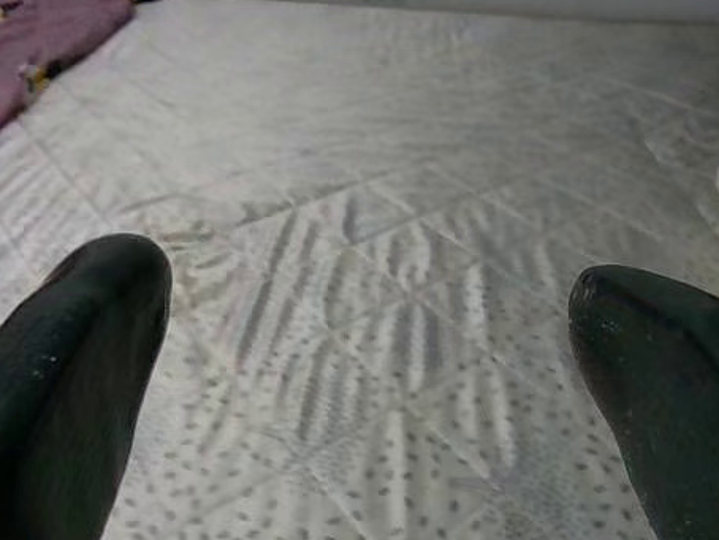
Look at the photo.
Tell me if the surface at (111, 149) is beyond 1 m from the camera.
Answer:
nope
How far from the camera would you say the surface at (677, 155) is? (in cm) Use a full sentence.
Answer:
Measured from the camera, the surface at (677, 155) is 87.6 cm away.
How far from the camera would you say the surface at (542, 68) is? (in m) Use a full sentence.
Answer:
In camera coordinates, the surface at (542, 68) has a depth of 1.104 m.
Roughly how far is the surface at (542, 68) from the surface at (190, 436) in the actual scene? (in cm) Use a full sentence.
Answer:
A string stretched from the surface at (542, 68) to the surface at (190, 436) would measure 89.2 cm.
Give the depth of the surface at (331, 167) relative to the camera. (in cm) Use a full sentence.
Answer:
The camera is separated from the surface at (331, 167) by 81.3 cm.
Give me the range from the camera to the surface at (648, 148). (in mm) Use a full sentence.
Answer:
In this image, the depth of the surface at (648, 148) is roughly 894 mm.
